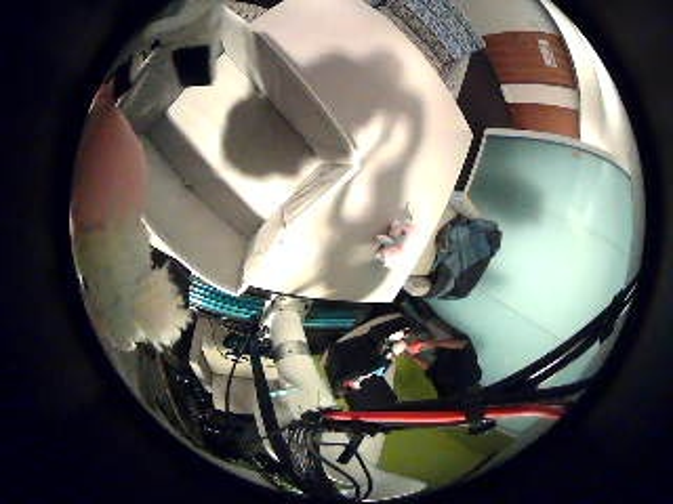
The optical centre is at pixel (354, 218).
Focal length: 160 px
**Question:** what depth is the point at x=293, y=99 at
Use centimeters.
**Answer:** It's about 16.3 cm away.

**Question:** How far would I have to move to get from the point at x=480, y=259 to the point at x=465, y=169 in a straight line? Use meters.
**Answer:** Around 1.439 m, point to point.

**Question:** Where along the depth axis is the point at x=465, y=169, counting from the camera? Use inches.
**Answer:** Around 76.7 in.

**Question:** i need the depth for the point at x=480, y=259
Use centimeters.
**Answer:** About 110.4 cm from the camera.

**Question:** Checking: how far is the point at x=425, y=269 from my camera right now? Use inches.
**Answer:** Looks like 47.5 in.

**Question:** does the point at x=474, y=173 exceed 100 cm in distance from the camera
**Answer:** Yes.

